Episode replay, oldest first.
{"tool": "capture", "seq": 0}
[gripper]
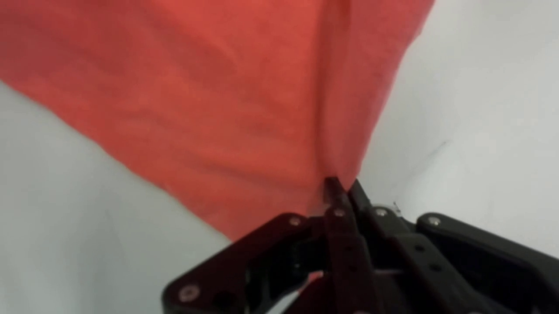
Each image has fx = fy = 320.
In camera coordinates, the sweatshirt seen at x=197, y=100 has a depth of 6.7 inches.
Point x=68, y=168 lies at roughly 7.0 inches from the camera.
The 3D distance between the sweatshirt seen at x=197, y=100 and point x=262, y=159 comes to 1.9 inches.
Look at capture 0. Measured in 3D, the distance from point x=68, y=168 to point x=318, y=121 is 5.5 inches.
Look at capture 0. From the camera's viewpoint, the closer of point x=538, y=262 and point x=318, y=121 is point x=538, y=262.
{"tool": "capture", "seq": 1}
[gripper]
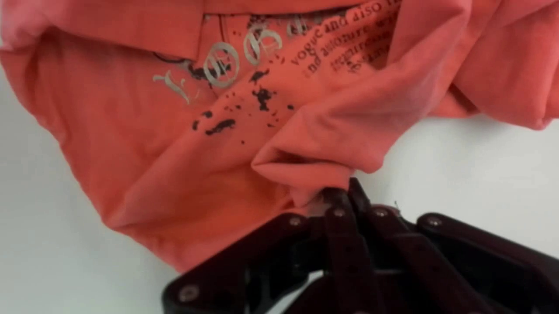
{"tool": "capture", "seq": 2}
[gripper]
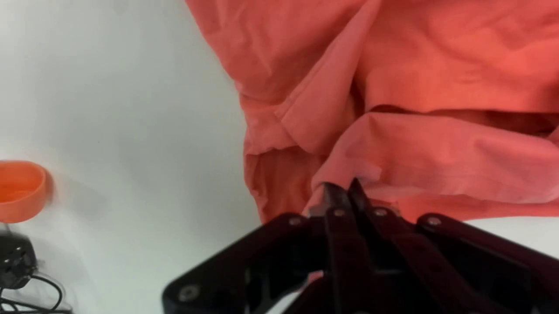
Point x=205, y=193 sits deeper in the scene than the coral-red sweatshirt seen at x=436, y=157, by 5.6 inches.
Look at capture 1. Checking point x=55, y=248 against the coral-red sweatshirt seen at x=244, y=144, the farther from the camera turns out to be point x=55, y=248.
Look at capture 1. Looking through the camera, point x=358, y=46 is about 6.6 inches away.
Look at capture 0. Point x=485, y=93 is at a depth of 6.5 inches.
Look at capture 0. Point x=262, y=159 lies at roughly 6.9 inches from the camera.
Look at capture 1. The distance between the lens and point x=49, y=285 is 11.4 inches.
